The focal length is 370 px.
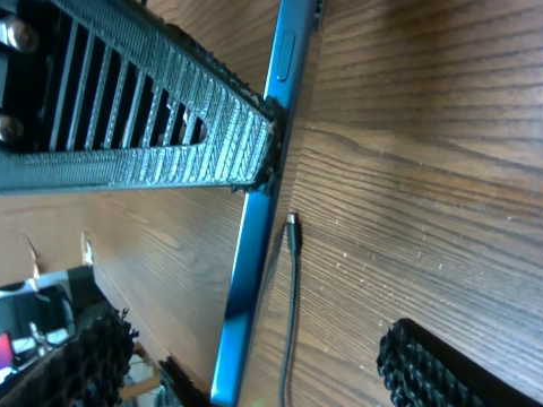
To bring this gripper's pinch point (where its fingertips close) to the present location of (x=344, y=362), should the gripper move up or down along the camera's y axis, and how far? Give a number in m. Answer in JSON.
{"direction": "down", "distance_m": 0.081}

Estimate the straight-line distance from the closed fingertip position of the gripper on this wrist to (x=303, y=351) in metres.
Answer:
0.22

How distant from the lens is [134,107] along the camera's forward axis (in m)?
0.08

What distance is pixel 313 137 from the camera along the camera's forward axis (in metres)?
0.25

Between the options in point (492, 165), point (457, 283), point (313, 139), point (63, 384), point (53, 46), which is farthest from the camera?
point (313, 139)

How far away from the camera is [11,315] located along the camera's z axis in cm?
282.1

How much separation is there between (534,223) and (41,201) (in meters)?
0.87

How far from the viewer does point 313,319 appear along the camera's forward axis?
28.3cm

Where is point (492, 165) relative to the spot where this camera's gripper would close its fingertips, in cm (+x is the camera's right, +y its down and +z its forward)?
(10.4, -5.2, 7.5)

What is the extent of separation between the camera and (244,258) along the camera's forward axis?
0.09 meters

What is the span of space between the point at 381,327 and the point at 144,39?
218mm

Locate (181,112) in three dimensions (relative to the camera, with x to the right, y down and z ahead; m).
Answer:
(-0.020, -0.020, 0.082)

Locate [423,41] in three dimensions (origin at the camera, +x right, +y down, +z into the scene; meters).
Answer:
(0.076, -0.081, 0.183)

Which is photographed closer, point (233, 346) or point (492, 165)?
point (233, 346)

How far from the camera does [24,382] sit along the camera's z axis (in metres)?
0.06

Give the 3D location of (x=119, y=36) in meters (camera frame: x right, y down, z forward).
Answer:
(-0.033, -0.036, 0.078)

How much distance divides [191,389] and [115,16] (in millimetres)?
505

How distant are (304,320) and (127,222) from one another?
1.290ft

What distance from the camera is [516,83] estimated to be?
0.515ft

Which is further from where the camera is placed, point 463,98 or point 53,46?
point 463,98

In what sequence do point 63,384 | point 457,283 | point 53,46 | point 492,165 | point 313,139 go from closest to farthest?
1. point 63,384
2. point 53,46
3. point 492,165
4. point 457,283
5. point 313,139

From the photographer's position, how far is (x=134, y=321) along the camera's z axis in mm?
662

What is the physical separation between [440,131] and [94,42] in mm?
163

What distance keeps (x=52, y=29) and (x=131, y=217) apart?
514 mm

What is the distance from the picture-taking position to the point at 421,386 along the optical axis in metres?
0.08

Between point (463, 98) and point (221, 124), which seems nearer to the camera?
point (221, 124)

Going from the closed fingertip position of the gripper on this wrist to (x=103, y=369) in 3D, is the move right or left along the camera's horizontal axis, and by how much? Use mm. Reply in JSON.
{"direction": "left", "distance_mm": 34}
